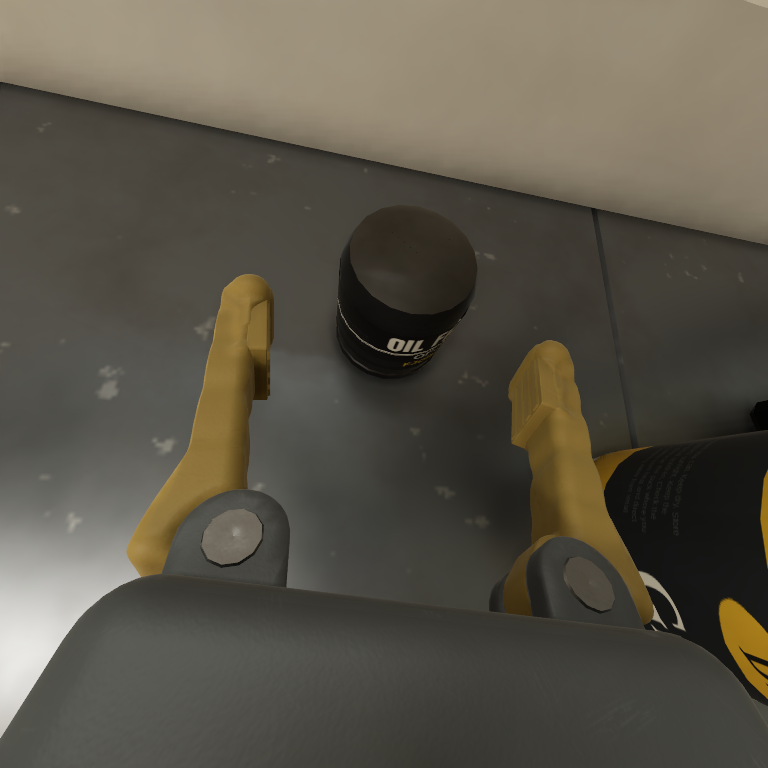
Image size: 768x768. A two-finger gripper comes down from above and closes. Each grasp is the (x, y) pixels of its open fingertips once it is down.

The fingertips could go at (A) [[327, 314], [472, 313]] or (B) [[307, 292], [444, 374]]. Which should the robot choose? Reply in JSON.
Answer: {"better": "A", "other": "slips"}

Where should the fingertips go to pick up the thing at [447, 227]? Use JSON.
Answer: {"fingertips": [[330, 265], [473, 319]]}

